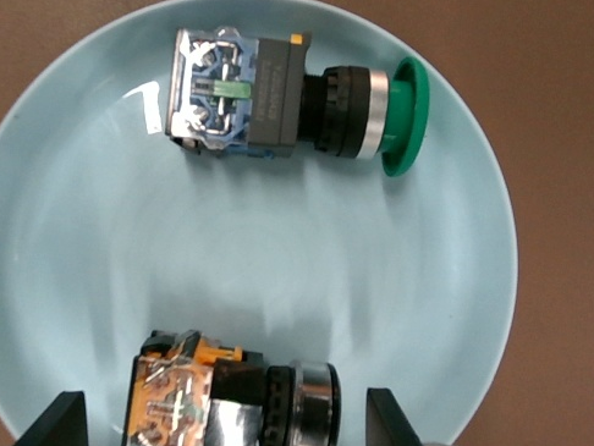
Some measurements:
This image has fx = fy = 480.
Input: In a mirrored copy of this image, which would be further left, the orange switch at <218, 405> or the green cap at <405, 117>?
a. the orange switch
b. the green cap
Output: b
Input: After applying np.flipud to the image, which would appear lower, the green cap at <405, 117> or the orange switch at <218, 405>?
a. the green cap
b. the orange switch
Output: a
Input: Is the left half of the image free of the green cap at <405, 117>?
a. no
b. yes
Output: b
